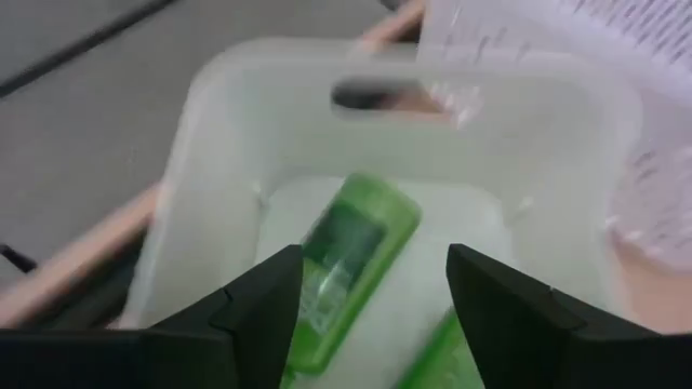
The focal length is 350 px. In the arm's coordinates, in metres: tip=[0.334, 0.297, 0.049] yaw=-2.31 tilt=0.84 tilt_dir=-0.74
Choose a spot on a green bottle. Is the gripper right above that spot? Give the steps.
Green bottle: pixel (443, 369)
Where the gripper would land: (373, 293)
Error right in the picture ~ 0.025 m
Error up in the picture ~ -0.030 m
Picture right, in the arm's axes = (cos(yaw), sin(yaw)) = (cos(-2.31), sin(-2.31)) = (-0.674, -0.739)
Picture up, in the arm's axes = (-sin(yaw), cos(yaw)) = (0.739, -0.674)
Move = error right * picture right + error up * picture up = 0.025 * (-0.674, -0.739) + (-0.030) * (0.739, -0.674) = (-0.039, 0.002) m
Goal = tip + move = (0.334, 0.297) + (-0.039, 0.002) = (0.295, 0.299) m
Length of the move = sqrt((-0.039)**2 + 0.002**2) = 0.039 m
Lined up (within 0.02 m)? 0.039 >= 0.02, so no
